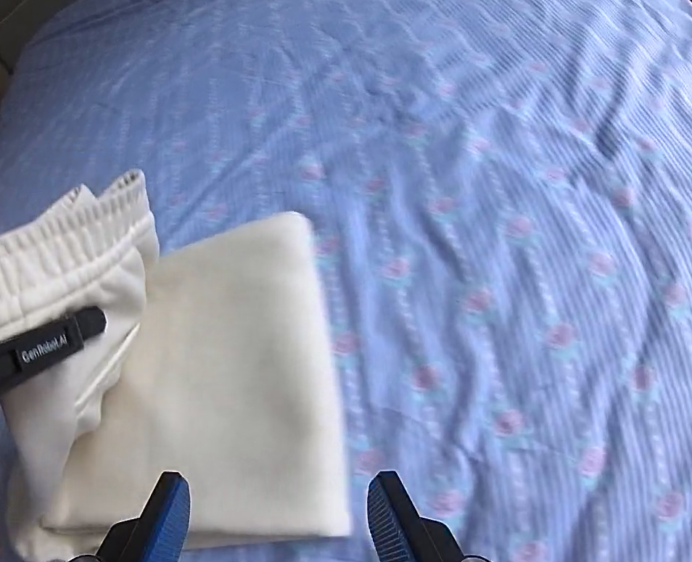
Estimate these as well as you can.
Determine whether the point at x=629, y=459 is positioned farther from the camera than the pants at x=199, y=385.
Nope
What's the depth of the bed at x=561, y=225 in this frame? I need it in cm.
31.1 centimeters
From the camera's viewpoint, is the point at x=296, y=275 closer in than the point at x=205, y=211?
Yep
